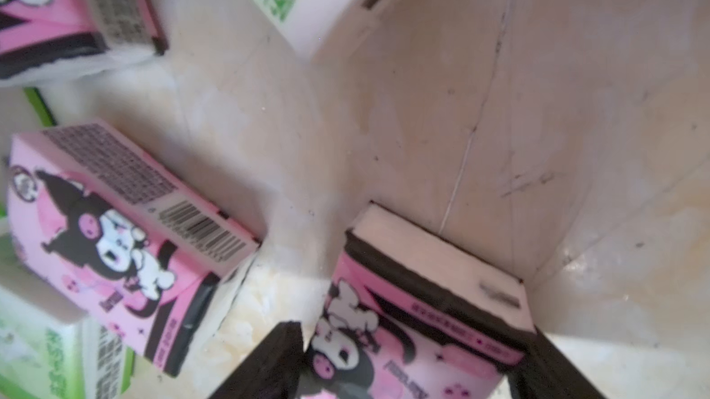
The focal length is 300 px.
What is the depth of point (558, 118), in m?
0.08
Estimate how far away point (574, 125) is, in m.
0.08
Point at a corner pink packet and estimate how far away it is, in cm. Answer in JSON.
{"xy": [118, 234], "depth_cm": 9.1}
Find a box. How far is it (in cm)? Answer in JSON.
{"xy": [55, 361], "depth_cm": 11.8}
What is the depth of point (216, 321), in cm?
11.6
